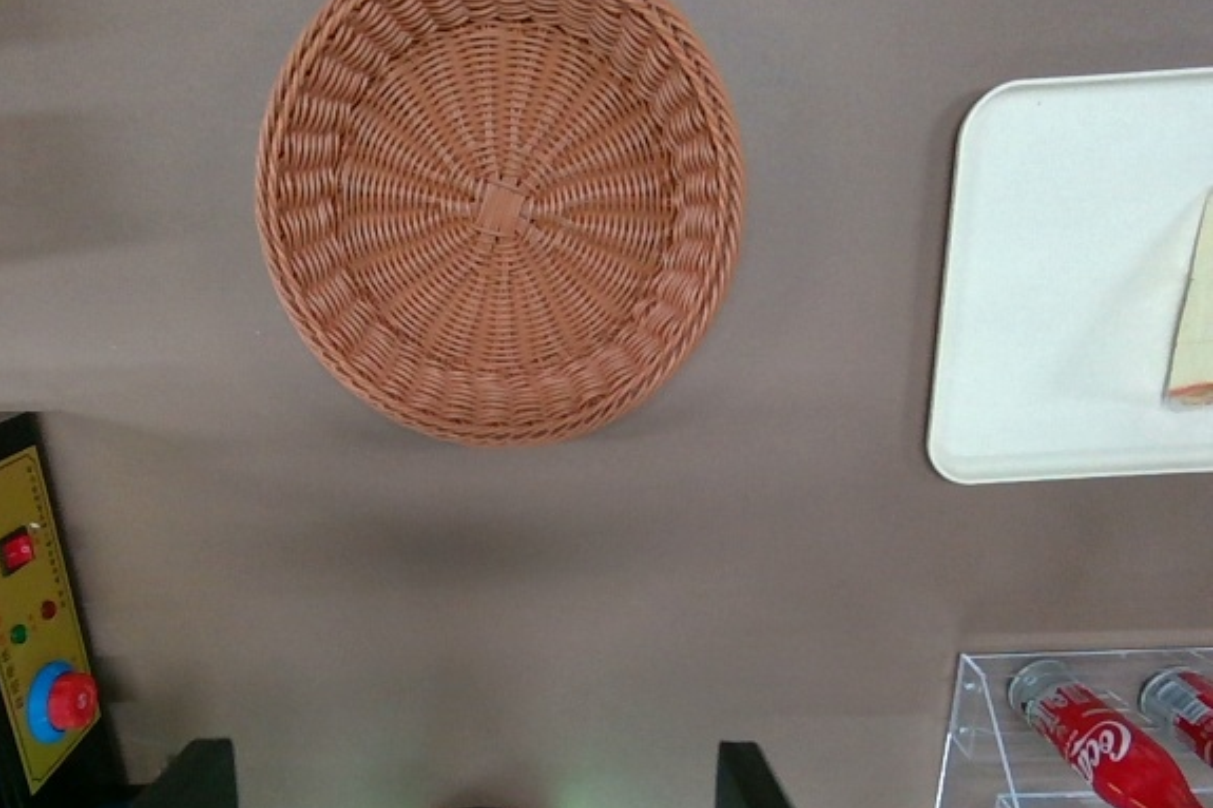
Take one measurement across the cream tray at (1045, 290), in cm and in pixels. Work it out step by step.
Real size ≈ 26.9 cm
Edges: (1069, 77), (1069, 477)
Size in pixels = 477 - 77 = 400 px
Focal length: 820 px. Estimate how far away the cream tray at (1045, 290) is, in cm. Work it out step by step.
Depth = focal length × real size / size in pixels = 820 × 26.9 / 400 = 55.1 cm
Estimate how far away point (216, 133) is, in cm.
52.4
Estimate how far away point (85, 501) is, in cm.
61.1
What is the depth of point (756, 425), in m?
0.587
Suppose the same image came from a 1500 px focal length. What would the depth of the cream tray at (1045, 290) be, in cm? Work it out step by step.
Depth = focal length × real size / size in pixels = 1500 × 26.9 / 400 = 100.9 cm
